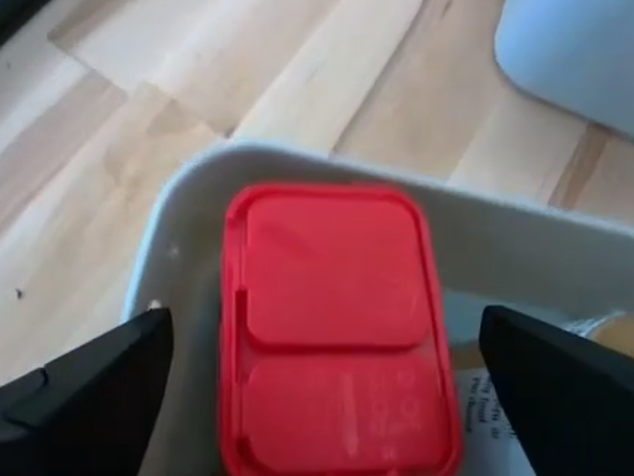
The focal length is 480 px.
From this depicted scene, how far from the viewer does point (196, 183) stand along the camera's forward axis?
0.110 metres

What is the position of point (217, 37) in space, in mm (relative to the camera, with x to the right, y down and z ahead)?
(-44, -89, 207)

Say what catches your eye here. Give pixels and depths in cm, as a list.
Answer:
- red can (334, 340): 9.5 cm

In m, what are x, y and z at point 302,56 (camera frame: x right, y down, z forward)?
(-0.007, -0.082, 0.214)

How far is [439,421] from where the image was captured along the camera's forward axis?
9.4 centimetres

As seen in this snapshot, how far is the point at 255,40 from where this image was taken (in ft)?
0.691

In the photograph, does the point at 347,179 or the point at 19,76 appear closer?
the point at 347,179

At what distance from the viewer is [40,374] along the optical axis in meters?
0.070

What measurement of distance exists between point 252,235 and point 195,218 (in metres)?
0.024

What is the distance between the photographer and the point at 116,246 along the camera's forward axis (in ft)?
0.579

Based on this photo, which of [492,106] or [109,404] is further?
[492,106]

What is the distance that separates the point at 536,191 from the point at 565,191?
0.015 m

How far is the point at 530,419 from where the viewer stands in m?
0.092

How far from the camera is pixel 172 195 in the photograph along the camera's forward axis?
0.349 feet

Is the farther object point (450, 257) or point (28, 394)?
point (450, 257)

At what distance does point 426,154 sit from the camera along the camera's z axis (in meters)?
0.215

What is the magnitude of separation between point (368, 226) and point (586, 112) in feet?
0.595

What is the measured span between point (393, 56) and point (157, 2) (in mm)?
109
